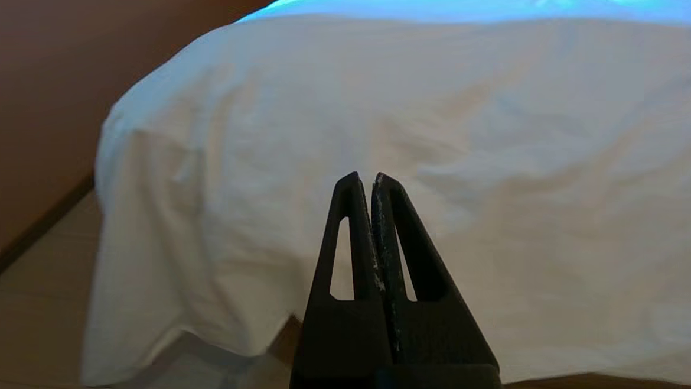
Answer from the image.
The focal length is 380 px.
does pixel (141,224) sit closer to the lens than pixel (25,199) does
Yes.
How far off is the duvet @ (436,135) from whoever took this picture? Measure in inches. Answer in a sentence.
From the lens, the duvet @ (436,135) is about 15.3 inches away.
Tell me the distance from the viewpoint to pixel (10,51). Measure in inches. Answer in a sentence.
From where the picture was taken, pixel (10,51) is about 38.2 inches away.
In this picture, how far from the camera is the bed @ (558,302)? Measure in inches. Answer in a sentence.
The bed @ (558,302) is at a depth of 15.7 inches.
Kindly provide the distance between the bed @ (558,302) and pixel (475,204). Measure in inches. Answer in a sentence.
The bed @ (558,302) and pixel (475,204) sit about 5.7 inches from each other.
